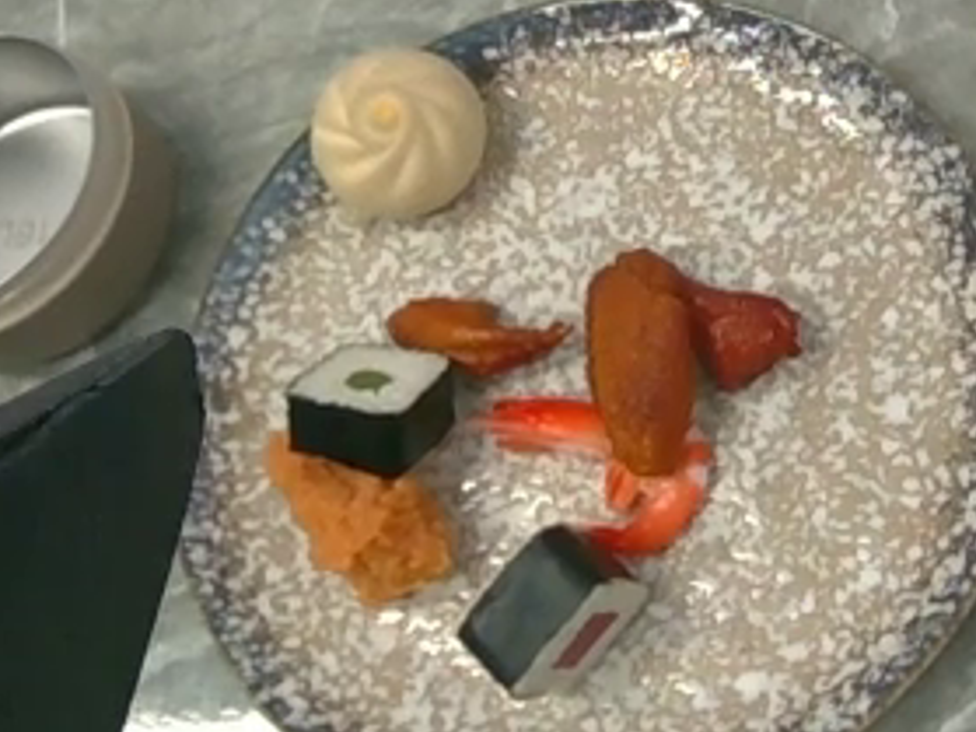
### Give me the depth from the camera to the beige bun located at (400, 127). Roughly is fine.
45 centimeters

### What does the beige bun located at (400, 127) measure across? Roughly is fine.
6 centimeters

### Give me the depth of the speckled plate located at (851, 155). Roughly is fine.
45 centimeters

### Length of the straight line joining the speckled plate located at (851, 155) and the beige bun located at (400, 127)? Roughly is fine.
15 centimeters

